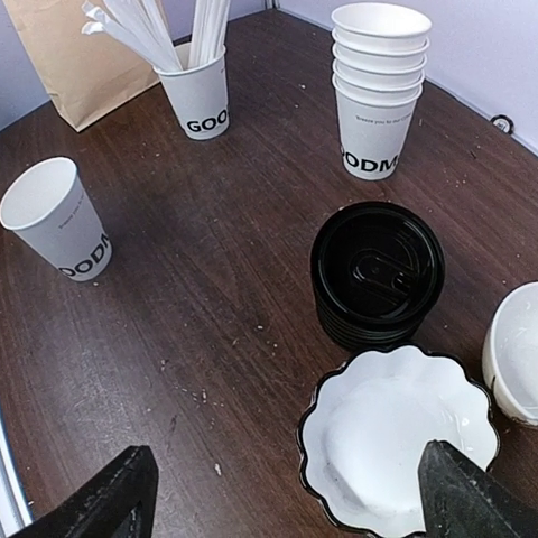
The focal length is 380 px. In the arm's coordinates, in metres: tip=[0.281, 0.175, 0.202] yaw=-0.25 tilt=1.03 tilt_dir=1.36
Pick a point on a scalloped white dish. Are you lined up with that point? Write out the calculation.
Scalloped white dish: pixel (378, 409)
Where the gripper would land, going straight down: (304, 487)
Offset right in the picture: about 0.056 m
Offset up in the picture: about 0.056 m
Picture right, in the arm's axes = (cos(yaw), sin(yaw)) = (cos(-0.25), sin(-0.25)) = (0.969, -0.247)
Picture up, in the arm's axes = (-sin(yaw), cos(yaw)) = (0.247, 0.969)
Move = offset right * picture right + offset up * picture up = 0.056 * (0.969, -0.247) + 0.056 * (0.247, 0.969) = (0.068, 0.040) m
Goal = tip + move = (0.281, 0.175) + (0.068, 0.040) = (0.349, 0.215) m
Length of the move = sqrt(0.068^2 + 0.040^2) = 0.079 m
Lined up (within 0.02 m)? 0.079 >= 0.02, so no
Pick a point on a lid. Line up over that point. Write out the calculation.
Lid: pixel (378, 257)
Where the gripper would land, going straight down: (304, 487)
Offset right in the picture: about 0.058 m
Offset up in the picture: about 0.147 m
Picture right, in the arm's axes = (cos(yaw), sin(yaw)) = (cos(-0.25), sin(-0.25)) = (0.969, -0.247)
Picture up, in the arm's axes = (-sin(yaw), cos(yaw)) = (0.247, 0.969)
Move = offset right * picture right + offset up * picture up = 0.058 * (0.969, -0.247) + 0.147 * (0.247, 0.969) = (0.093, 0.128) m
Goal = tip + move = (0.281, 0.175) + (0.093, 0.128) = (0.374, 0.303) m
Length of the move = sqrt(0.093^2 + 0.128^2) = 0.158 m
Lined up before the move (within 0.02 m)? 0.158 >= 0.02, so no
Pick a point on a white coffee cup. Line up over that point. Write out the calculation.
White coffee cup: pixel (54, 187)
Where the gripper would land, going straight down: (304, 487)
Offset right in the picture: about -0.228 m
Offset up in the picture: about 0.240 m
Picture right, in the arm's axes = (cos(yaw), sin(yaw)) = (cos(-0.25), sin(-0.25)) = (0.969, -0.247)
Picture up, in the arm's axes = (-sin(yaw), cos(yaw)) = (0.247, 0.969)
Move = offset right * picture right + offset up * picture up = -0.228 * (0.969, -0.247) + 0.240 * (0.247, 0.969) = (-0.162, 0.289) m
Goal = tip + move = (0.281, 0.175) + (-0.162, 0.289) = (0.119, 0.464) m
Length of the move = sqrt((-0.162)^2 + 0.289^2) = 0.331 m
Lined up before the move (within 0.02 m)? 0.331 >= 0.02, so no
